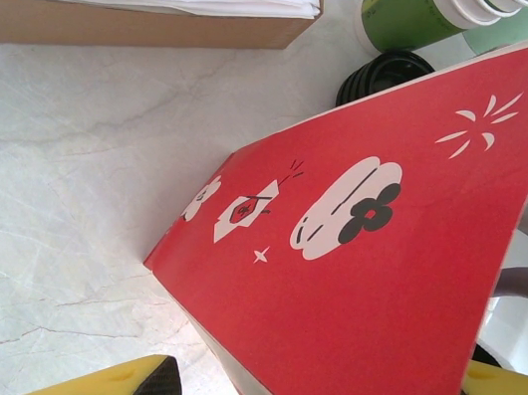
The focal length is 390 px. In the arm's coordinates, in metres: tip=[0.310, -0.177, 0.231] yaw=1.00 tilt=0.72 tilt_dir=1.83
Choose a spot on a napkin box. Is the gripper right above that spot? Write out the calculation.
Napkin box: at (18, 19)
Going straight down, the gripper lands at: (142, 292)
Gap right in the image ≈ -0.073 m
Gap up in the image ≈ 0.159 m
Image right, in the arm's axes = (cos(yaw), sin(yaw)) = (cos(1.00), sin(1.00)) = (0.540, 0.841)
Image up, in the arm's axes = (-sin(yaw), cos(yaw)) = (-0.841, 0.540)
Move = gap right * image right + gap up * image up = -0.073 * (0.540, 0.841) + 0.159 * (-0.841, 0.540) = (-0.173, 0.024) m
New position = tip + move = (0.310, -0.177) + (-0.173, 0.024) = (0.137, -0.153) m
Length of the move = sqrt((-0.173)^2 + 0.024^2) = 0.175 m
Lined up (within 0.02 m)? 0.175 >= 0.02, so no
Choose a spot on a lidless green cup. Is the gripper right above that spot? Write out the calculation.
Lidless green cup: at (401, 17)
Going straight down, the gripper lands at: (142, 292)
Gap right in the image ≈ 0.187 m
Gap up in the image ≈ 0.220 m
Image right, in the arm's axes = (cos(yaw), sin(yaw)) = (cos(1.00), sin(1.00)) = (0.540, 0.841)
Image up, in the arm's axes = (-sin(yaw), cos(yaw)) = (-0.841, 0.540)
Move = gap right * image right + gap up * image up = 0.187 * (0.540, 0.841) + 0.220 * (-0.841, 0.540) = (-0.084, 0.276) m
New position = tip + move = (0.310, -0.177) + (-0.084, 0.276) = (0.226, 0.099) m
Length of the move = sqrt((-0.084)^2 + 0.276^2) = 0.288 m
Lined up (within 0.02 m)? 0.288 >= 0.02, so no
